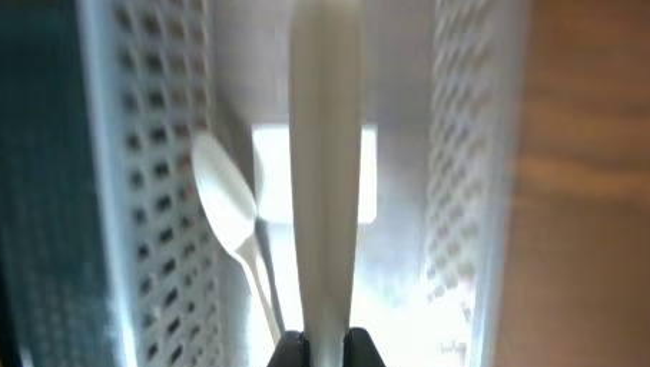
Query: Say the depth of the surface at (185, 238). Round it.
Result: 21 cm
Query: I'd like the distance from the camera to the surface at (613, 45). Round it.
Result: 21 cm
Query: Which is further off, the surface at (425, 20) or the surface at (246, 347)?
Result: The surface at (246, 347)
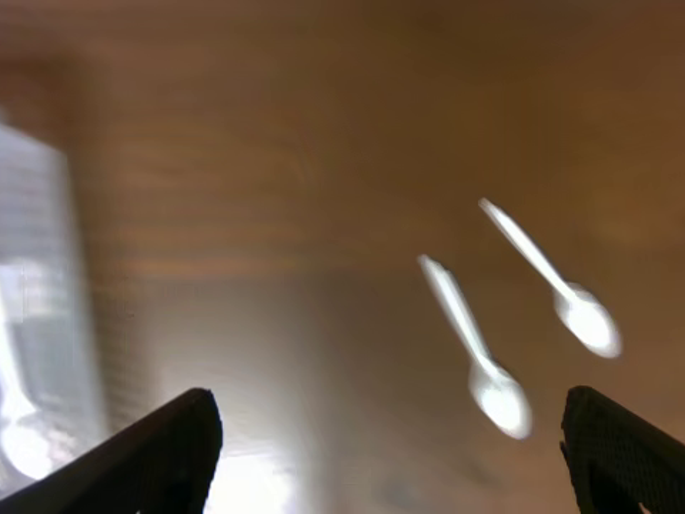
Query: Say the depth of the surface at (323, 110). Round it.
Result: 38 cm
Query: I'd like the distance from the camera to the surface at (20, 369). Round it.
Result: 37 cm
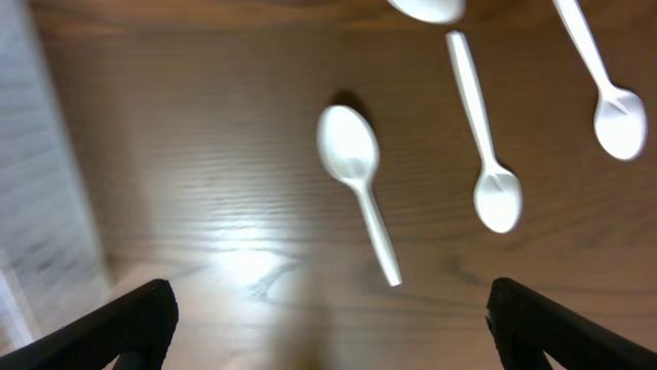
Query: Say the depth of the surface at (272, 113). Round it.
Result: 24 cm
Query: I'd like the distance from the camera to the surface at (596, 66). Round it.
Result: 24 cm
